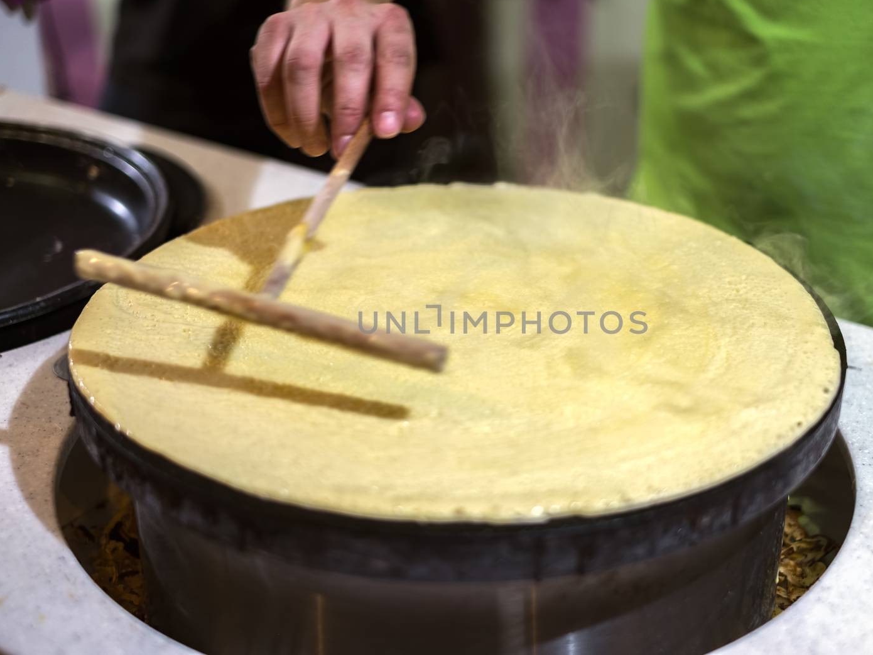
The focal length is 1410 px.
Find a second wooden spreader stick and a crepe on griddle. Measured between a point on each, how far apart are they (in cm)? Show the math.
Second wooden spreader stick: at (274, 284), depth ~ 68.7 cm
Crepe on griddle: at (492, 385), depth ~ 70.3 cm
Gap in the image plane ~ 11.8 cm
Depth gap = 70.3 - 68.7 = 1.6 cm
Distance = sqrt(gap in the image plane**2 + depth gap**2) = sqrt(11.8**2 + 1.6**2) = 11.9 cm
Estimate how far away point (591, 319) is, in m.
0.765
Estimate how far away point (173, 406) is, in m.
0.670
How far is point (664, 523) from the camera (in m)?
0.619
